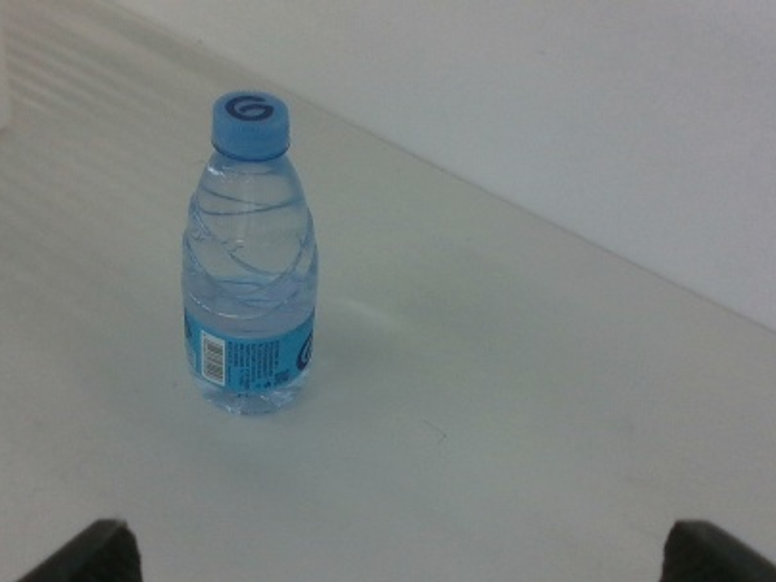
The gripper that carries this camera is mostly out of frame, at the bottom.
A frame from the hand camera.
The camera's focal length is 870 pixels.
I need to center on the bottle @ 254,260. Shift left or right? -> I'd say left.
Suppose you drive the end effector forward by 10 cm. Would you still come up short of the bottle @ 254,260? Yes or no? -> yes
